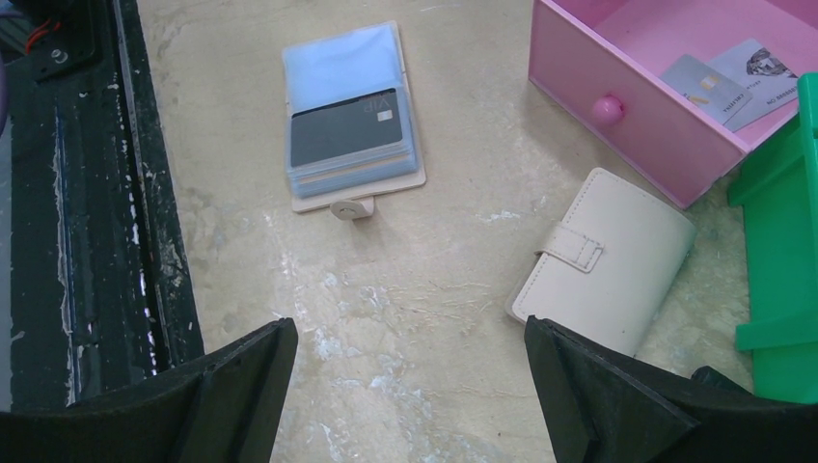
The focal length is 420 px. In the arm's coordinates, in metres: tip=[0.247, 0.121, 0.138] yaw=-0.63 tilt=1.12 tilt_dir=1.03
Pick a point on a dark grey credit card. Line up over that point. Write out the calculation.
Dark grey credit card: pixel (350, 125)
Where the gripper would land: (446, 368)
Gap right in the picture ≈ -0.063 m
Gap up in the picture ≈ 0.173 m
Picture right, in the arm's axes = (cos(yaw), sin(yaw)) = (cos(-0.63), sin(-0.63)) = (0.808, -0.589)
Picture up, in the arm's axes = (-sin(yaw), cos(yaw)) = (0.589, 0.808)
Move = gap right × picture right + gap up × picture up = -0.063 × (0.808, -0.589) + 0.173 × (0.589, 0.808) = (0.051, 0.177) m
Target = tip + move = (0.247, 0.121) + (0.051, 0.177) = (0.298, 0.298) m
Distance to move = √(0.051² + 0.177²) = 0.184 m
Lined up before the move (within 0.02 m)? 0.184 ≥ 0.02, so no
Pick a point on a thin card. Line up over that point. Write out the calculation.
Thin card: pixel (694, 79)
Where the gripper would land: (446, 368)
Gap right in the picture ≈ 0.185 m
Gap up in the picture ≈ 0.189 m
Picture right, in the arm's axes = (cos(yaw), sin(yaw)) = (cos(-0.63), sin(-0.63)) = (0.808, -0.589)
Picture up, in the arm's axes = (-sin(yaw), cos(yaw)) = (0.589, 0.808)
Move = gap right × picture right + gap up × picture up = 0.185 × (0.808, -0.589) + 0.189 × (0.589, 0.808) = (0.261, 0.044) m
Target = tip + move = (0.247, 0.121) + (0.261, 0.044) = (0.508, 0.165) m
Distance to move = √(0.261² + 0.044²) = 0.265 m
Lined up before the move (within 0.02 m)? 0.265 ≥ 0.02, so no
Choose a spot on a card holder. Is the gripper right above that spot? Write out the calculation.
Card holder: pixel (612, 253)
Where the gripper would land: (446, 368)
Gap right in the picture ≈ 0.101 m
Gap up in the picture ≈ 0.058 m
Picture right, in the arm's axes = (cos(yaw), sin(yaw)) = (cos(-0.63), sin(-0.63)) = (0.808, -0.589)
Picture up, in the arm's axes = (-sin(yaw), cos(yaw)) = (0.589, 0.808)
Move = gap right × picture right + gap up × picture up = 0.101 × (0.808, -0.589) + 0.058 × (0.589, 0.808) = (0.116, -0.013) m
Target = tip + move = (0.247, 0.121) + (0.116, -0.013) = (0.363, 0.108) m
Distance to move = √(0.116² + (-0.013)²) = 0.117 m
Lined up (within 0.02 m)? 0.117 ≥ 0.02, so no
